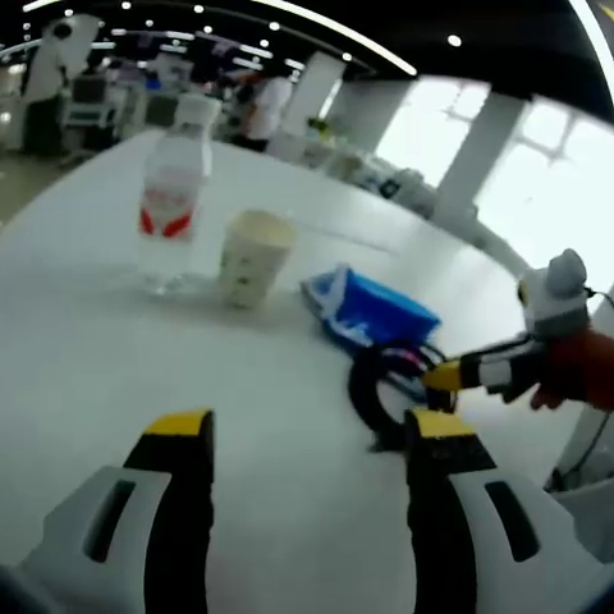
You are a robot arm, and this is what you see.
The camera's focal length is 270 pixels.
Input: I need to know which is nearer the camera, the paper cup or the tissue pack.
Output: The paper cup.
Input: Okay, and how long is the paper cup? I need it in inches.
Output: 3.9 inches.
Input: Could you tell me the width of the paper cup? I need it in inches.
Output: 2.1 inches.
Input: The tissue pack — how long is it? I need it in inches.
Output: 5.9 inches.
